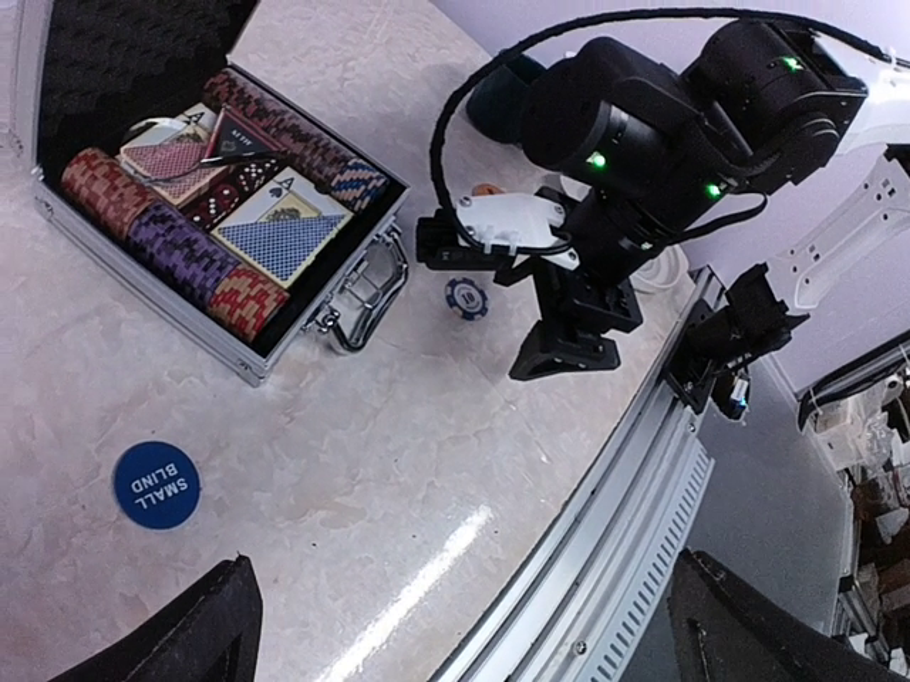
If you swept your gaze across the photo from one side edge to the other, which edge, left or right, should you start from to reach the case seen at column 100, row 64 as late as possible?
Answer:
Right.
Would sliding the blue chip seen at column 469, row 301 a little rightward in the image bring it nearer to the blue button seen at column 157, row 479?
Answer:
No.
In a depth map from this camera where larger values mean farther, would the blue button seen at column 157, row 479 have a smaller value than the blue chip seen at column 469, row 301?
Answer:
Yes.
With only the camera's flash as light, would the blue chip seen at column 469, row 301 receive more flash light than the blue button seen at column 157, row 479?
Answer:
No.
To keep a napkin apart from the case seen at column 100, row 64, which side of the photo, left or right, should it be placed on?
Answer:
Right.
